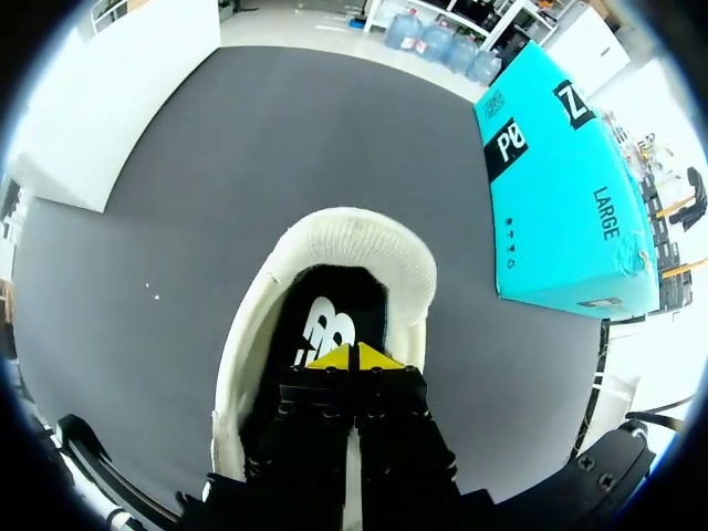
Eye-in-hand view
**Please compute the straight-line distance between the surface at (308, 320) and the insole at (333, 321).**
0.013 m

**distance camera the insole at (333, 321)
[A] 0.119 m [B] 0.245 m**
A

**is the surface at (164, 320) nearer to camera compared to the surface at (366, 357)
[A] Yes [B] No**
B

